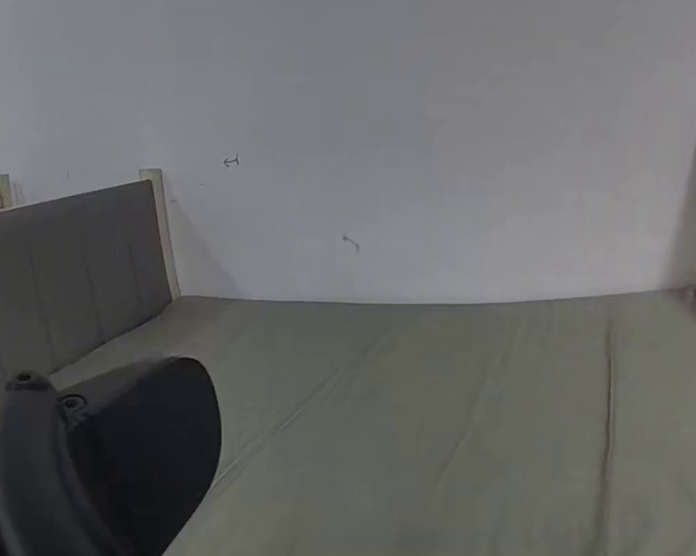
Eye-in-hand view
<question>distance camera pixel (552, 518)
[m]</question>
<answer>Somewhere near 0.494m.</answer>
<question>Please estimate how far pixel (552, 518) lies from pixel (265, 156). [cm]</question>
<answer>That's roughly 105.5cm.</answer>
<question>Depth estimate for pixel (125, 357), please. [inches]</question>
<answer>Pixel (125, 357) sits about 40.8in away.</answer>
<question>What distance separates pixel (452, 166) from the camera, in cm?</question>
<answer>Looks like 107.7cm.</answer>
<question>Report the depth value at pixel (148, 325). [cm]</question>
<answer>121.7cm from the camera.</answer>
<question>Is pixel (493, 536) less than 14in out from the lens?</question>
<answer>No.</answer>
